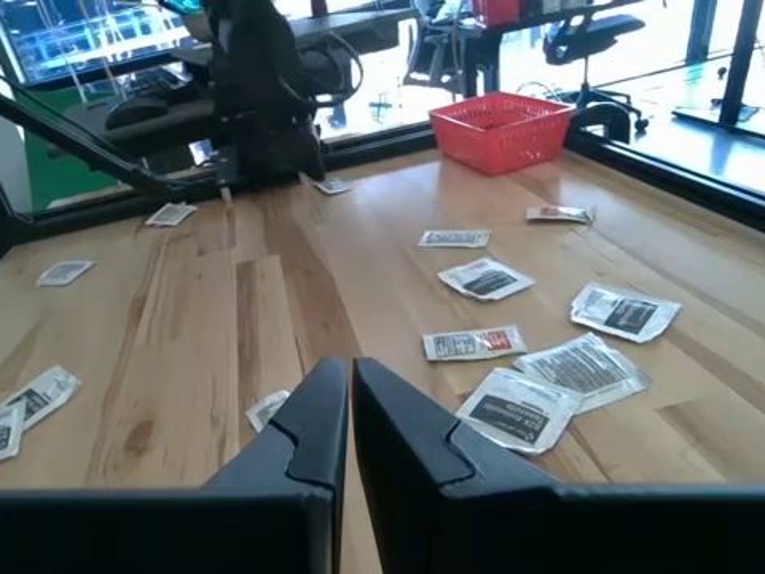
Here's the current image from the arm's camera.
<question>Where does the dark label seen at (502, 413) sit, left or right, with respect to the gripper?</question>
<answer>Right</answer>
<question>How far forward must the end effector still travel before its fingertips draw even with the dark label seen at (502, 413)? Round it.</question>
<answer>About 15 cm</answer>
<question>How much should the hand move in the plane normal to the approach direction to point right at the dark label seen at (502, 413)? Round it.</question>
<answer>Right by 10 cm, down by 11 cm</answer>
